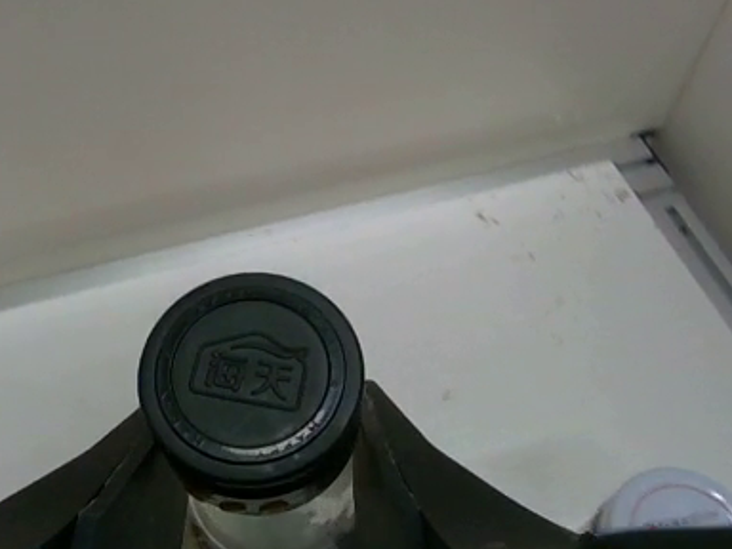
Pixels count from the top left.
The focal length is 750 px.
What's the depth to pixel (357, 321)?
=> 47.3 cm.
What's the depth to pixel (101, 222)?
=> 47.5 cm.
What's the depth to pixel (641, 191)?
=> 56.1 cm.
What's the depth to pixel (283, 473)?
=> 9.8 cm.
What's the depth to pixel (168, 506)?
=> 11.6 cm.
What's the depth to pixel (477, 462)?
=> 42.3 cm.
